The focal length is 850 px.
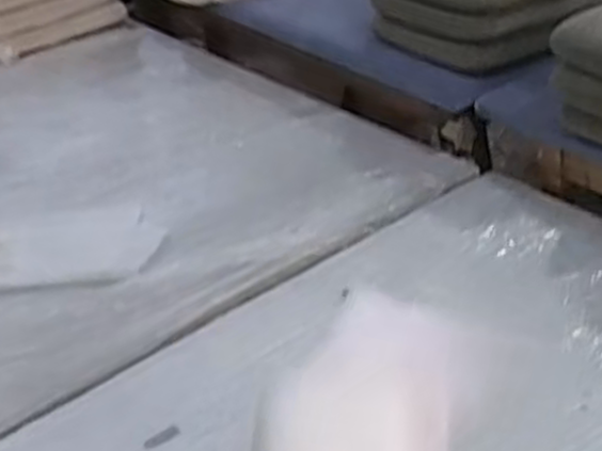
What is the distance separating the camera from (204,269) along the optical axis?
64.15 inches

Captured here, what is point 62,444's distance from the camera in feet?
4.300

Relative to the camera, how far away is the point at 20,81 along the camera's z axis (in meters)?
2.620

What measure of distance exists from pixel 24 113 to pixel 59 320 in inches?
40.91

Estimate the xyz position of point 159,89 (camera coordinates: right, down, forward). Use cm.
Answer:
(-34.7, -35.8, 243.6)

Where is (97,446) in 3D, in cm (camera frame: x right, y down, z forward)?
(-26.9, 31.2, 127.4)

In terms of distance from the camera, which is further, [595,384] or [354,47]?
[354,47]

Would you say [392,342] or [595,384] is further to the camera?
[392,342]

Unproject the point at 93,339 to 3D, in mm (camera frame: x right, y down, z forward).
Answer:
(-320, 190, 1496)

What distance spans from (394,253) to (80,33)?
5.312 ft

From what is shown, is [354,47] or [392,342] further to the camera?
[354,47]

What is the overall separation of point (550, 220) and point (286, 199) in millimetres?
546

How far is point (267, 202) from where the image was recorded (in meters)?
1.801

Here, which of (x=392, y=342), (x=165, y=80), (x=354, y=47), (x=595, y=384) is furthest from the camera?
(x=165, y=80)

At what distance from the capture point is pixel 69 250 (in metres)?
1.730

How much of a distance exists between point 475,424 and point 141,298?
2.237 feet

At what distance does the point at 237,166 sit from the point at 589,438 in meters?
1.117

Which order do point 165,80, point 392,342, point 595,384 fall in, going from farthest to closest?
point 165,80
point 392,342
point 595,384

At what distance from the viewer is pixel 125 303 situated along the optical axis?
1.568 m

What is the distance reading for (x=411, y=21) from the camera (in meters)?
1.962

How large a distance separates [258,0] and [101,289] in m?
1.175

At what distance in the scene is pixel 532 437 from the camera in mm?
1103

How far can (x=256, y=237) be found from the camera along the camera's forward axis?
168.3cm
